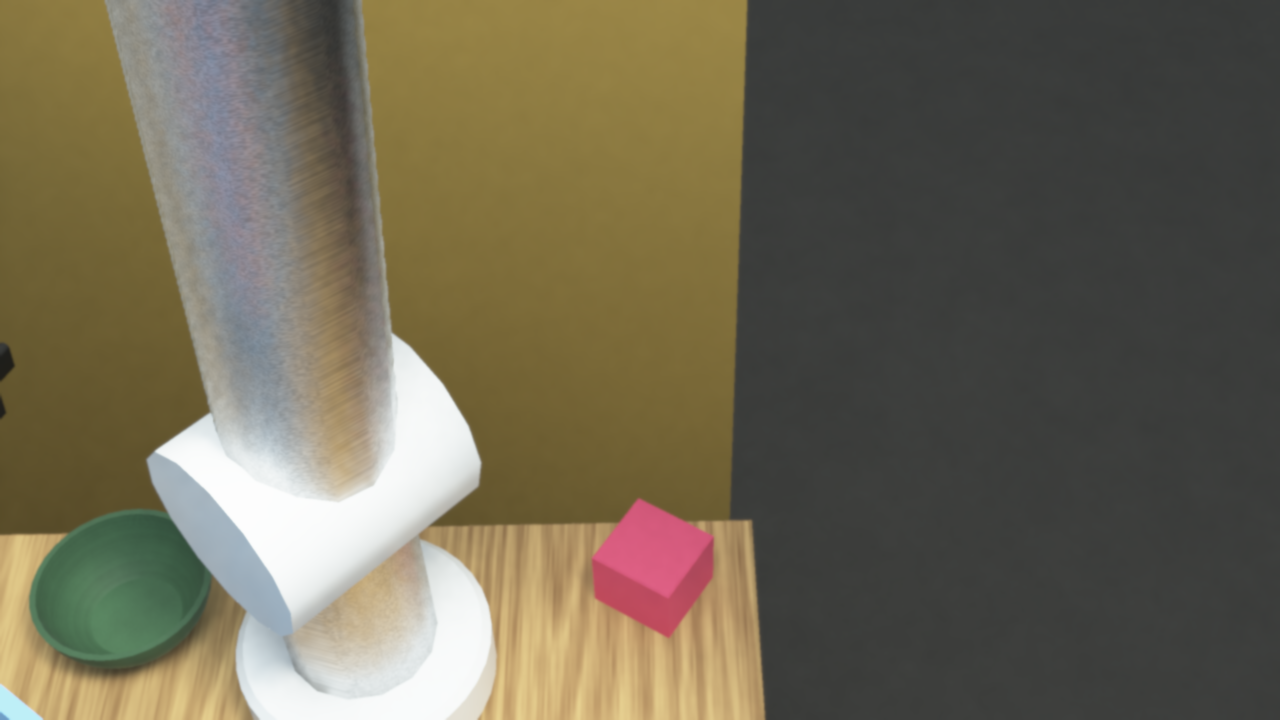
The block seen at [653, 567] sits 2.5 feet from the camera.
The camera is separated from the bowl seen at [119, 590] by 2.6 feet.
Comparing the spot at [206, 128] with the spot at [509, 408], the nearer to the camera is the spot at [206, 128].
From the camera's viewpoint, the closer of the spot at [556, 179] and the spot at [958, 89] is the spot at [556, 179].
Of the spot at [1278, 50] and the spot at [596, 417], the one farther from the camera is the spot at [1278, 50].
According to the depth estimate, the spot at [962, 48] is 8.0 feet from the camera.
